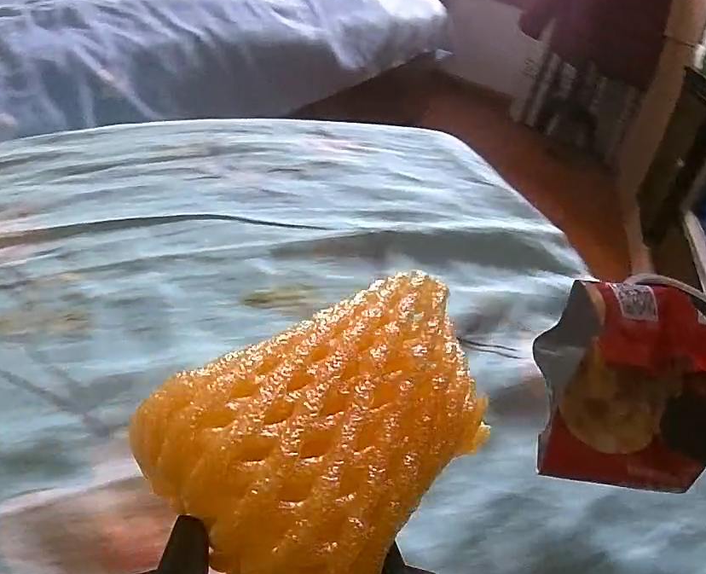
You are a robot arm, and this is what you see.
<question>How far from the camera would you say the surface at <363, 521> is? Use a full sentence.</question>
<answer>Along the camera's viewing axis, the surface at <363, 521> is 3.1 in out.</answer>
<question>How far from the camera would you say the surface at <201, 60> is? Use a full sentence.</question>
<answer>Along the camera's viewing axis, the surface at <201, 60> is 23.8 in out.</answer>
<question>How far from the camera would you say the surface at <653, 182> is? Use a full sentence.</question>
<answer>Along the camera's viewing axis, the surface at <653, 182> is 55.6 in out.</answer>
<question>How far from the camera would you say the surface at <651, 531> is? Use a full sentence.</question>
<answer>Along the camera's viewing axis, the surface at <651, 531> is 6.6 in out.</answer>
<question>How far from the camera would you say the surface at <57, 103> is? Use a full sentence.</question>
<answer>Along the camera's viewing axis, the surface at <57, 103> is 16.7 in out.</answer>
